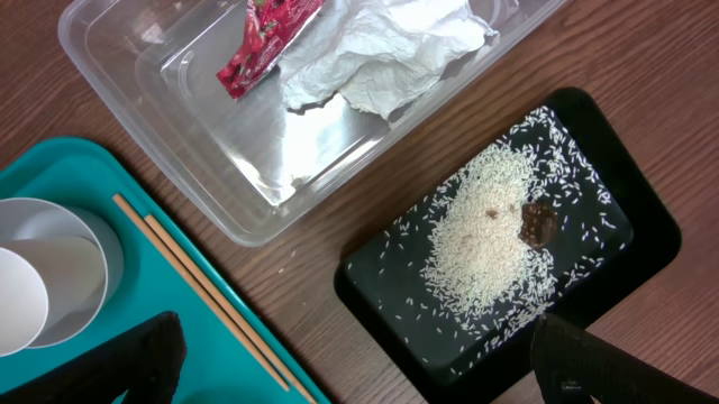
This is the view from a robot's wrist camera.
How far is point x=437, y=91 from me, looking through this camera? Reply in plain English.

Point x=437, y=91 has a depth from the camera of 314mm.

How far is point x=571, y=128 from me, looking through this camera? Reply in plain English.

Point x=571, y=128 has a depth from the camera of 342mm.

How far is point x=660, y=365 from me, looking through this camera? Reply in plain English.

Point x=660, y=365 has a depth from the camera of 379mm.

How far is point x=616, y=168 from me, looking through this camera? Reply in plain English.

Point x=616, y=168 has a depth from the camera of 330mm.

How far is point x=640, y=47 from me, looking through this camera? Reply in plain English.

Point x=640, y=47 has a depth from the camera of 342mm.

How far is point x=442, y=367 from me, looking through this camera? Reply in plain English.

Point x=442, y=367 has a depth from the camera of 363mm.

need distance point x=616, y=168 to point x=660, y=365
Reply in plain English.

A string stretched from point x=616, y=168 to point x=660, y=365 would measure 223mm.

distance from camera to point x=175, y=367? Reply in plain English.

From the viewpoint of this photo, point x=175, y=367 is 92mm away.

